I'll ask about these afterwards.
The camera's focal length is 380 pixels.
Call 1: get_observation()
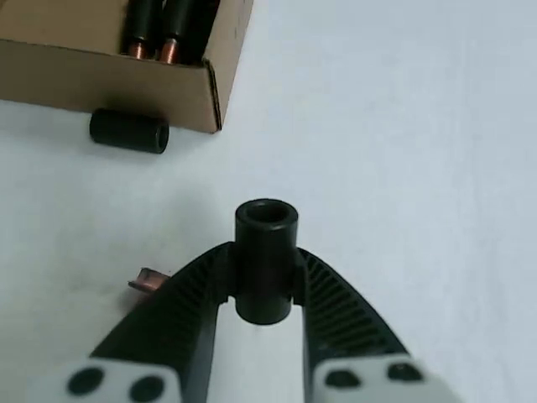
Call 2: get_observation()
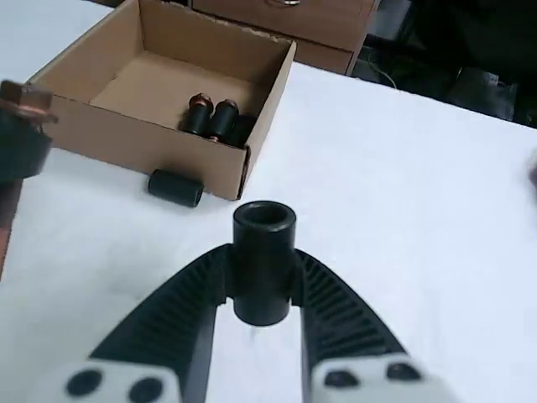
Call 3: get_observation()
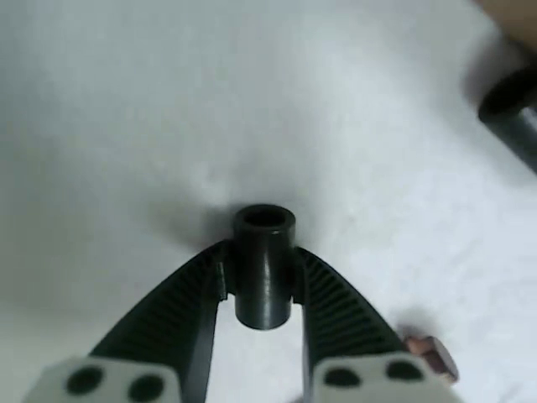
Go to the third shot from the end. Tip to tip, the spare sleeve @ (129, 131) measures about 37 mm.
